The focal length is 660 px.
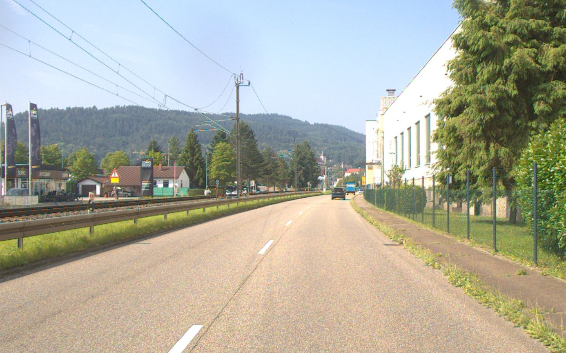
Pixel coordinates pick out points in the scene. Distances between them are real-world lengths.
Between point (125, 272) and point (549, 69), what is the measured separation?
12.4 meters

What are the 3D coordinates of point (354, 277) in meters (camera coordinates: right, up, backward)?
(1.24, -1.69, -11.45)

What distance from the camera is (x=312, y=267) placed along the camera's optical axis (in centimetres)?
1289

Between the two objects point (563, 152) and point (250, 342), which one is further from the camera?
point (563, 152)

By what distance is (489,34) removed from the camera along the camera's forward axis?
689 inches

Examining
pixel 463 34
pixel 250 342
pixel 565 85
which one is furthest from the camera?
pixel 463 34

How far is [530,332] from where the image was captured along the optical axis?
7.05 metres

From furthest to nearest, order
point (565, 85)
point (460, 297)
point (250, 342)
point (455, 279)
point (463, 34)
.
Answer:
point (463, 34)
point (565, 85)
point (455, 279)
point (460, 297)
point (250, 342)

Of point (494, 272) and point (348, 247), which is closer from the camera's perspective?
point (494, 272)

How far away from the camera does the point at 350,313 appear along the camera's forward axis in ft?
26.7

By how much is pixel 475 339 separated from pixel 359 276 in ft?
16.5

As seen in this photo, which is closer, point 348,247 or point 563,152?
point 563,152

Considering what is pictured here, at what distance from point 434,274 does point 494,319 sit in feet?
14.2

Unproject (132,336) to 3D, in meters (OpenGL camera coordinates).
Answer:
(-1.54, -1.57, -6.86)

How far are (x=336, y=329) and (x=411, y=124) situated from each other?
57.5 m

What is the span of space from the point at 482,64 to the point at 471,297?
10.7 meters

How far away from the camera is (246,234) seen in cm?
2174

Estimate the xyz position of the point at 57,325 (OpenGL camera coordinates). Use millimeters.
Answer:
(-2455, -1559, -7370)

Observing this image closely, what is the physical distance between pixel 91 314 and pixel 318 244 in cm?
1092

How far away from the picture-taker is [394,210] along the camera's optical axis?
119 feet

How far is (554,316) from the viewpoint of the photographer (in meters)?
7.43

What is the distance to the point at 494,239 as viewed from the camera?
16794mm

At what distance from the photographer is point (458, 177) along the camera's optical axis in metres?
24.7
